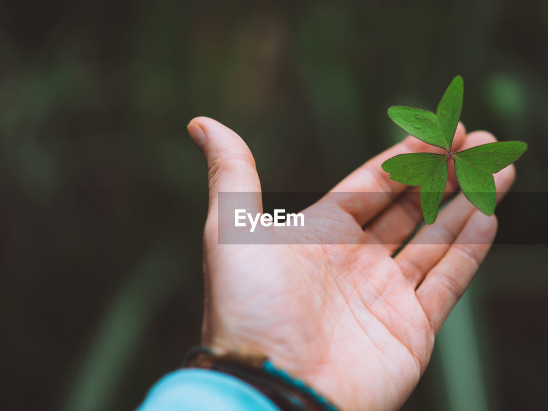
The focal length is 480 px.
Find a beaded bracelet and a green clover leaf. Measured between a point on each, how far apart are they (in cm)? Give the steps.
Beaded bracelet: pixel (278, 395), depth ≈ 15.8 cm
Green clover leaf: pixel (436, 165), depth ≈ 19.5 cm
Gap in the image plane ≈ 10.1 cm
Depth gap = 19.5 − 15.8 = 3.7 cm
Total distance = √(gap in the image plane² + depth gap²) = √(10.1² + 3.7²) = 10.8 cm
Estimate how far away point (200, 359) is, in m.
0.17
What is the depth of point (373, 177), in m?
0.23
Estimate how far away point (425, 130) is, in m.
0.19
